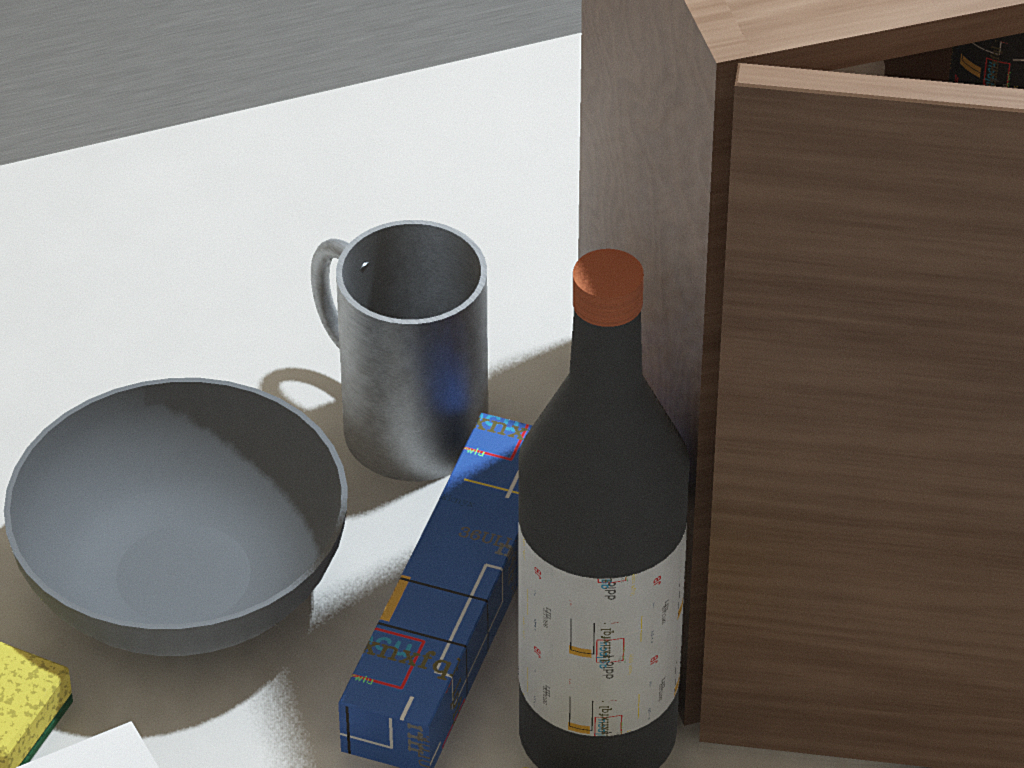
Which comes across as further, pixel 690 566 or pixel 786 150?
pixel 690 566

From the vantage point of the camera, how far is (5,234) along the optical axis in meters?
2.002

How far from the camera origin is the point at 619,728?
1700 mm

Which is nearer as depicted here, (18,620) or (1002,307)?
(1002,307)

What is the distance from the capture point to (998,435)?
5.159 feet

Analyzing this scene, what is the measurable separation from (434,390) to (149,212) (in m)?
0.266

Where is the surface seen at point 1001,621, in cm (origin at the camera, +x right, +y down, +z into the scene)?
(22.1, 10.7, 165.6)

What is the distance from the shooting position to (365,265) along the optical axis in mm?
1849

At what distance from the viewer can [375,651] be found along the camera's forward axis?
1742 millimetres

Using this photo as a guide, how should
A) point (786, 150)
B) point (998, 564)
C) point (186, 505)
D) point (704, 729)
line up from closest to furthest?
point (786, 150), point (998, 564), point (704, 729), point (186, 505)

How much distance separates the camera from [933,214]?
4.882 feet

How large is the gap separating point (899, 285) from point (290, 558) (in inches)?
16.71

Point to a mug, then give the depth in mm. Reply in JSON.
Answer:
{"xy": [407, 364], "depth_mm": 1812}

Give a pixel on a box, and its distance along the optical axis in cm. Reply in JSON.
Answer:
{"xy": [441, 609], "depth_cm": 176.1}

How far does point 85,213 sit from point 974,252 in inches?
26.30

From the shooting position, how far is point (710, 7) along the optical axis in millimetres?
1487

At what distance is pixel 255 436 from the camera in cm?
184.7

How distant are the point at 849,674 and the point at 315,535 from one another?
286 mm

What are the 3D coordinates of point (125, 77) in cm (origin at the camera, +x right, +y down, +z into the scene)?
(-37.0, -29.3, 350.6)
